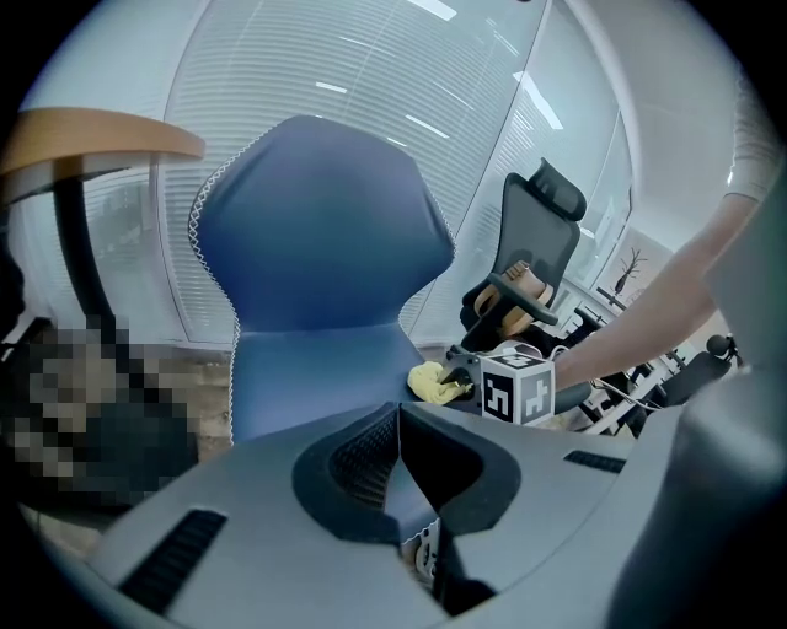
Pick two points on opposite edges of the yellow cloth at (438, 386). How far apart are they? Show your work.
Real size: about 9.4 cm
Endpoints: (411, 368), (454, 397)
Size in the image = sqrt((454 - 411)^2 + (397 - 368)^2) = 52 px
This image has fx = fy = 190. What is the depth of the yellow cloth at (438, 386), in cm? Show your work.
Depth = focal length * real size / size in the image = 190 * 9.4 / 52 = 34.3 cm
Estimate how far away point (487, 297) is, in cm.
60.7
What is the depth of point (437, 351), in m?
1.059
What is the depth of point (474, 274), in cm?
83.0
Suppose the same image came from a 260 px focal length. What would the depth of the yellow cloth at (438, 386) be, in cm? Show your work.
Depth = focal length * real size / size in the image = 260 * 9.4 / 52 = 47.0 cm
